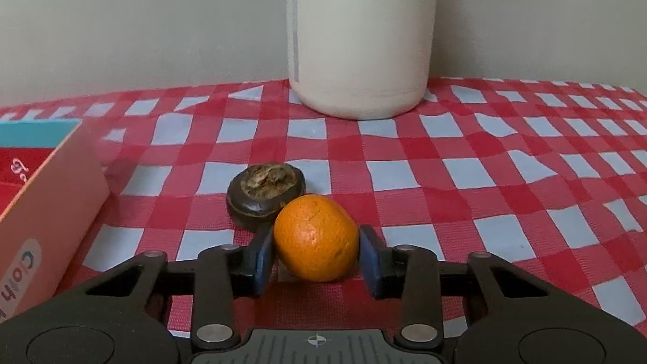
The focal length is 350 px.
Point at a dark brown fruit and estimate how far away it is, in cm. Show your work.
Pixel: (266, 195)
Endpoints: (234, 217), (291, 165)
Size in the image = √((291 − 234)² + (217 − 165)²) = 77 px
Real size ≈ 4.2 cm
Distance = focal length × real size ÷ size in the image = 350 × 4.2 ÷ 77 = 19.1 cm
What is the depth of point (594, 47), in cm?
39.5
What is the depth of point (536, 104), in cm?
31.9
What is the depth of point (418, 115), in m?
0.292
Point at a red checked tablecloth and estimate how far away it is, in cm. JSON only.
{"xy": [481, 181], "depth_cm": 21.7}
